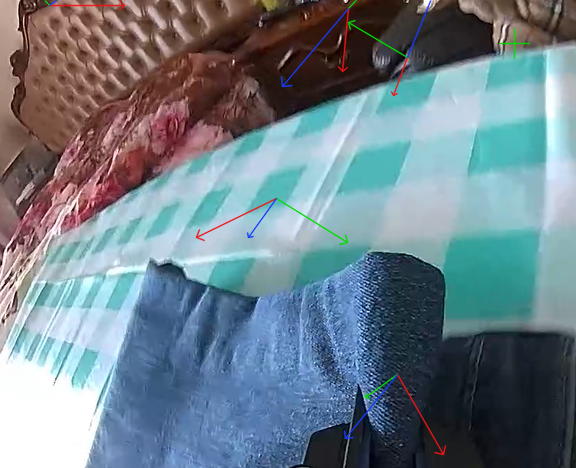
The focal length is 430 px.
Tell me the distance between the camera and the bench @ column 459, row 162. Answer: 11.2 inches or so.
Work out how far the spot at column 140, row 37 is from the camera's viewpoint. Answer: Somewhere near 65.6 inches.
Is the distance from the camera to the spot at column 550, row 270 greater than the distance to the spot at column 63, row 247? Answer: no
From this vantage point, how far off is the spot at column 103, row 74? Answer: Roughly 75.1 inches.
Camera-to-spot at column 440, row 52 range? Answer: 20.2 inches.
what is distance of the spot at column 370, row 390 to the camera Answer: That's 4.2 inches.
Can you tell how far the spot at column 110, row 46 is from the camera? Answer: The depth is 69.1 inches.
